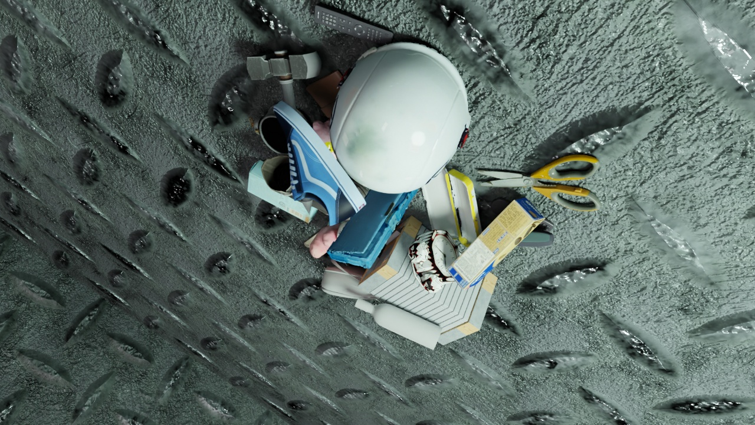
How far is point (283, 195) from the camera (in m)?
1.094
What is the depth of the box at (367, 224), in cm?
104.8
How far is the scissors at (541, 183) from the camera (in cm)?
96.6
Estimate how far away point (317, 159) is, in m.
0.901
